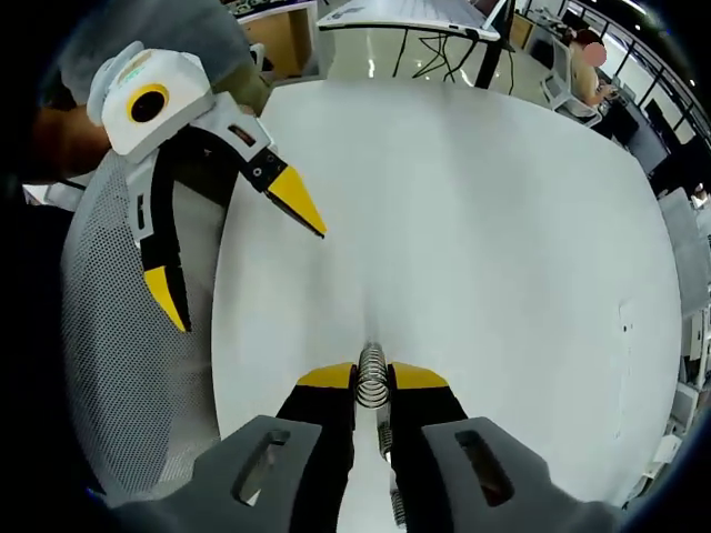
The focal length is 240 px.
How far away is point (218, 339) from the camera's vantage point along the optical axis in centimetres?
20.1

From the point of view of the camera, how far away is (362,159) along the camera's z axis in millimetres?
267

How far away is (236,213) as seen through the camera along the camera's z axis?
24.7 centimetres

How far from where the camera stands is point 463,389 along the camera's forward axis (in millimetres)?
183

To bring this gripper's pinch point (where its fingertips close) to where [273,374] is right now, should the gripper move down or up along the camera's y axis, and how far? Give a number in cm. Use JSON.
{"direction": "down", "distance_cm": 4.6}

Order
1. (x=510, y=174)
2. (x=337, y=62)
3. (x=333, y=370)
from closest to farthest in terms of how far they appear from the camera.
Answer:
(x=333, y=370)
(x=510, y=174)
(x=337, y=62)

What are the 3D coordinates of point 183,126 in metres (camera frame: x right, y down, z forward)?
(-0.122, -0.091, 0.103)

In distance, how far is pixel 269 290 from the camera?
8.55 inches

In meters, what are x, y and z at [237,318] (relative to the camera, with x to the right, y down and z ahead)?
(-0.129, 0.058, 0.208)

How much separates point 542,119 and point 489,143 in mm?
235

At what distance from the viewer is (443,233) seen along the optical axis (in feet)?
0.766

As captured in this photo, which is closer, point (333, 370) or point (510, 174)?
point (333, 370)

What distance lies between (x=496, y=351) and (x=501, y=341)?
0.039 ft

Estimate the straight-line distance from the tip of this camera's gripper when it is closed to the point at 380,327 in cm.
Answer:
8.0

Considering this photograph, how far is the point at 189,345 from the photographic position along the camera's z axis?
0.198 meters

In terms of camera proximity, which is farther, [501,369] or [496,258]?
[496,258]

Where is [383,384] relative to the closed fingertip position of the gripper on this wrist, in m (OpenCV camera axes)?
(0.005, -0.002, -0.024)

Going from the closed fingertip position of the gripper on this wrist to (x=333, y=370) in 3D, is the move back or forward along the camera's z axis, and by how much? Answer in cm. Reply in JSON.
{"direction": "back", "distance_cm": 2.7}

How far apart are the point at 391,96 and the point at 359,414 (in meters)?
0.433

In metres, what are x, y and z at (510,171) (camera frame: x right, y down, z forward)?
(0.202, -0.124, 0.264)

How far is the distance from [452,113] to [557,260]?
0.266m

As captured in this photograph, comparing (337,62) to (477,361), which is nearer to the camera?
(477,361)

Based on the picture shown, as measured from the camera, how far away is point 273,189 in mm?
128

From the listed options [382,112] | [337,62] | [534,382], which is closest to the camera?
[534,382]

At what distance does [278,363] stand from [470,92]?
52.1 centimetres

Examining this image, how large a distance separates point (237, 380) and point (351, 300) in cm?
14.5

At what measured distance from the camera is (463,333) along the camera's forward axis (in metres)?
0.201
